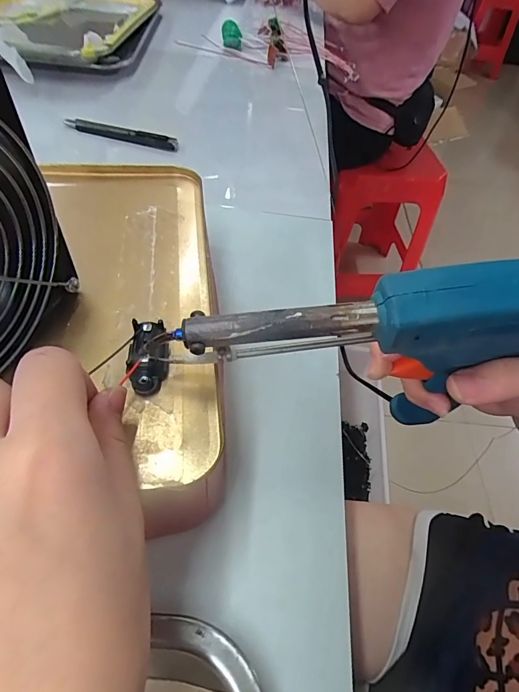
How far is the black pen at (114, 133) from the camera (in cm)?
44.1
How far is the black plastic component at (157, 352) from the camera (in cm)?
18.3
